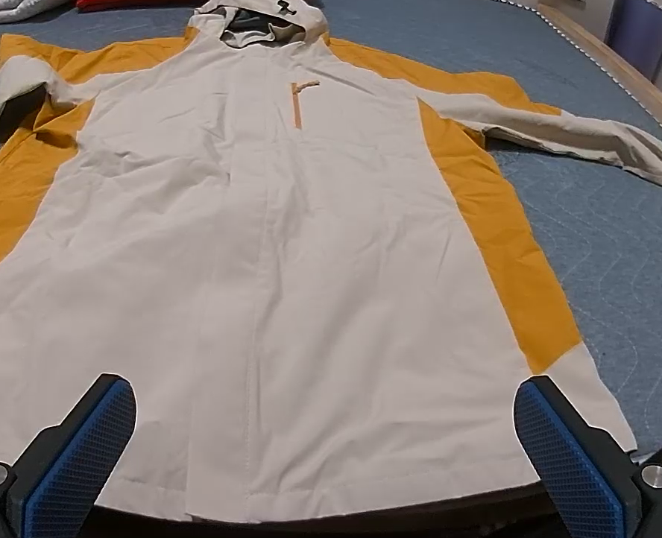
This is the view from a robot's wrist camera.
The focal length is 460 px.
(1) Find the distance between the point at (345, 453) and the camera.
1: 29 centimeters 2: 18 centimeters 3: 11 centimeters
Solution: 1
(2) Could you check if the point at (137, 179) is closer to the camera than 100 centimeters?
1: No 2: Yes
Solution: 2
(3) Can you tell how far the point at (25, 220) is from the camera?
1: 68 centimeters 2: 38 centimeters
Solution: 2
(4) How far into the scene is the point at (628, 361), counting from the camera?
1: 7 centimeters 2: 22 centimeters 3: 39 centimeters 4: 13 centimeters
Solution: 3
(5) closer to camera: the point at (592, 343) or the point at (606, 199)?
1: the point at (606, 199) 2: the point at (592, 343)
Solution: 2
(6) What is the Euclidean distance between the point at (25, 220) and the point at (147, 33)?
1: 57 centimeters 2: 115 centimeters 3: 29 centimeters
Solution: 1
